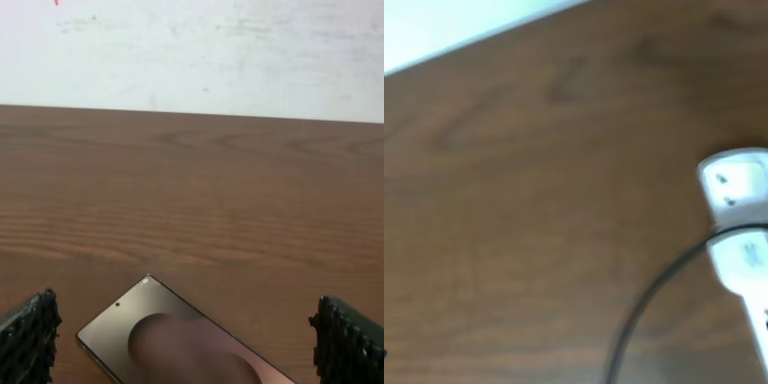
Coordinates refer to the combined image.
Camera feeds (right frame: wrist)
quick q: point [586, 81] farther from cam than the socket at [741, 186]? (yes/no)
Yes
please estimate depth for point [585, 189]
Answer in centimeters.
38.7cm
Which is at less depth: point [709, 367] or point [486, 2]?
Point [709, 367]
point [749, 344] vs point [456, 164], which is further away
Point [456, 164]
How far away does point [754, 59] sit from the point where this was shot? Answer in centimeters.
37.9cm
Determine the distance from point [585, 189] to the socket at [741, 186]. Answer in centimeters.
13.6cm
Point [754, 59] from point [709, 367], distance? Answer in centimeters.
27.1cm
